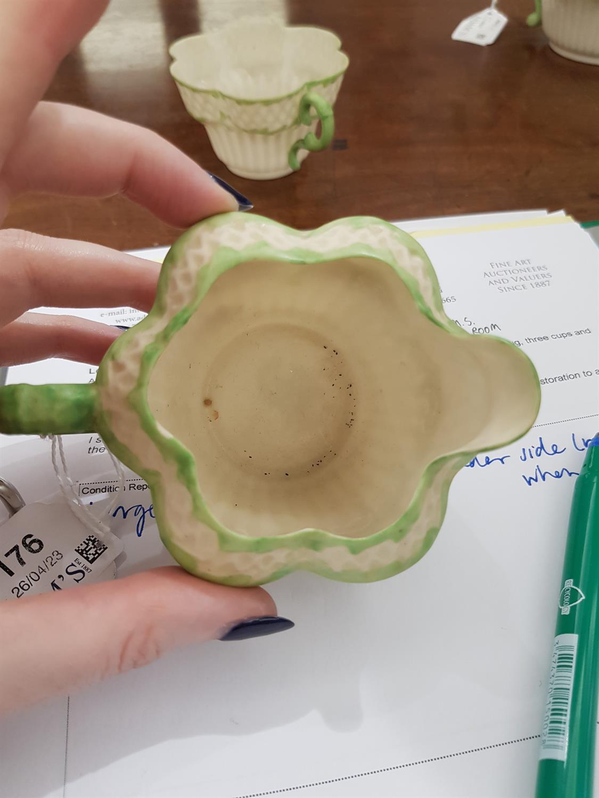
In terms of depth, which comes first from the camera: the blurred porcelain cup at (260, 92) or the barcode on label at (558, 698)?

The nearer one is the barcode on label.

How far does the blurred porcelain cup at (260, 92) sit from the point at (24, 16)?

Roughly 21.0 centimetres.

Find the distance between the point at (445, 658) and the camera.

About 22.8 centimetres.

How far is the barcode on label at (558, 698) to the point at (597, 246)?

18.7 centimetres

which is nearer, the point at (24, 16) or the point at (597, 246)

It's the point at (24, 16).

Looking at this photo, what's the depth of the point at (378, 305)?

The depth is 23.9 centimetres.

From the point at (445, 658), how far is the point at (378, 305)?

10.1 centimetres

